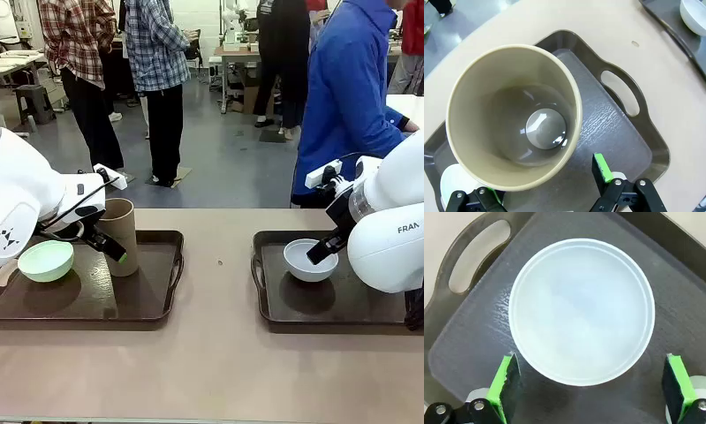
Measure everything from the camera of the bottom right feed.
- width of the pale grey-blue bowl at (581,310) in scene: 11.4 centimetres
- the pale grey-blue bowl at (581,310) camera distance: 24.3 centimetres
